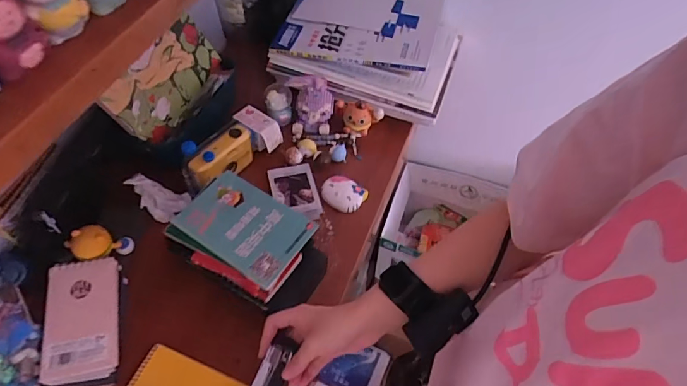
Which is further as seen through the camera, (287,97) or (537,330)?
(287,97)

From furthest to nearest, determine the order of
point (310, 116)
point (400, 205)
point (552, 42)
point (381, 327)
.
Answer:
point (400, 205) > point (552, 42) > point (310, 116) > point (381, 327)

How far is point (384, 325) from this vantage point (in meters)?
0.44

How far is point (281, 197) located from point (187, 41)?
0.919 ft

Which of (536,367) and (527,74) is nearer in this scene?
(536,367)

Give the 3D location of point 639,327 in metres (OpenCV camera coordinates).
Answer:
(0.135, 0.062, 0.201)

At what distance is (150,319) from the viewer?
0.57 metres

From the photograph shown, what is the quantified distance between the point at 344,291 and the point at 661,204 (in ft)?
1.49

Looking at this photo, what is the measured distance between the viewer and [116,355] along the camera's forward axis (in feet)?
1.62

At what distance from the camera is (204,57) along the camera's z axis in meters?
0.70

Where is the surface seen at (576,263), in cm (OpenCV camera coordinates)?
(13.3, 4.0, 24.9)

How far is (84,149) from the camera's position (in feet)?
1.91

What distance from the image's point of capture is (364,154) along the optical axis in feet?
2.34

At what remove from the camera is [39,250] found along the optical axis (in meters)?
0.55

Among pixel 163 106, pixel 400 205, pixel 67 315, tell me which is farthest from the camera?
pixel 400 205

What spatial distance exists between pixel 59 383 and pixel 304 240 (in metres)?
0.31

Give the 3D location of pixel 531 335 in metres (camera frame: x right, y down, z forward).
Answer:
(0.118, 0.089, 0.274)

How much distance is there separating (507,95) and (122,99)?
2.610 feet

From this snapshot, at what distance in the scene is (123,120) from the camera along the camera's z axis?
1.969ft

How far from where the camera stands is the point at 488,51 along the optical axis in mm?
889

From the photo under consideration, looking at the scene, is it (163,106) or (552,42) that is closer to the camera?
(163,106)

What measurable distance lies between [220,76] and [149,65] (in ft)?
0.39

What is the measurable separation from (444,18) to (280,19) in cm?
30.9
